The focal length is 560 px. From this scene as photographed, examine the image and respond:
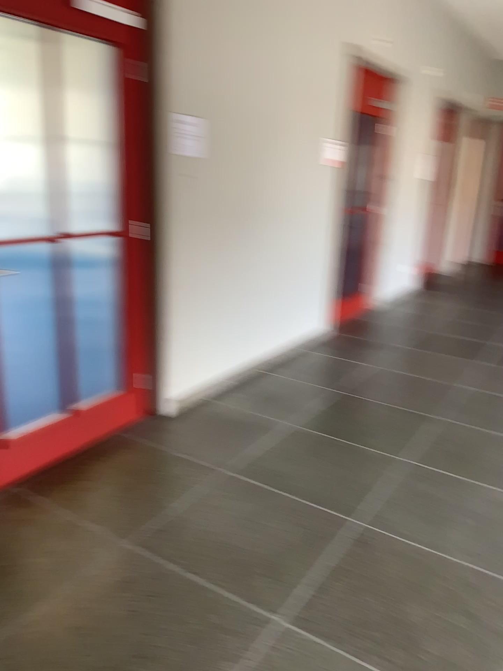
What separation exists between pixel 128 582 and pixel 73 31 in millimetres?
2303

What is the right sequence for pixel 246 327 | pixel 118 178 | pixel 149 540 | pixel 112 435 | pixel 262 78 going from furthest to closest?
pixel 246 327 > pixel 262 78 > pixel 112 435 > pixel 118 178 > pixel 149 540

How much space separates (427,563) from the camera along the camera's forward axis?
2.18 m

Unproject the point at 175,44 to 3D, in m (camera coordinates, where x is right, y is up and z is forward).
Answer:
(-0.41, 1.52, 2.95)

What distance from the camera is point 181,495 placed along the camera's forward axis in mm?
2545

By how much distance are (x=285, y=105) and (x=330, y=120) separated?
0.91 m

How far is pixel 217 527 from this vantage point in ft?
7.66

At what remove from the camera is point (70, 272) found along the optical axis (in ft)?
8.73

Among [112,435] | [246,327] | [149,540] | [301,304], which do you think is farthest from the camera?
[301,304]

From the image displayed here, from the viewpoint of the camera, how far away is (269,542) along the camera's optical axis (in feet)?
7.40

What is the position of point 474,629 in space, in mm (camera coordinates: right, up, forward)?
(746, -994, 1883)

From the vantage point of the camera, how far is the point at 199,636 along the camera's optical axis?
1.78 meters

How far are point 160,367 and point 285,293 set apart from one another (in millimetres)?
1604

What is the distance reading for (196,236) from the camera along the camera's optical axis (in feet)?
11.3

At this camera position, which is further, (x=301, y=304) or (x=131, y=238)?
(x=301, y=304)

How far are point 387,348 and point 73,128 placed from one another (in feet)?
10.8

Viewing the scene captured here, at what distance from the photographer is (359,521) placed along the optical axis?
95.2 inches

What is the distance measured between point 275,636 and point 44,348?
64.0 inches

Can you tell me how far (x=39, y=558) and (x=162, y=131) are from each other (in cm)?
214

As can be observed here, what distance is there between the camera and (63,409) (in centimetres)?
279

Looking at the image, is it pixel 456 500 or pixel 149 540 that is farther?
pixel 456 500

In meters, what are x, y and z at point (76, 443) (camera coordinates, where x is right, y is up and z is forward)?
(-0.90, -0.56, 2.87)

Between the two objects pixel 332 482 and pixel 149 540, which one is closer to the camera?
pixel 149 540
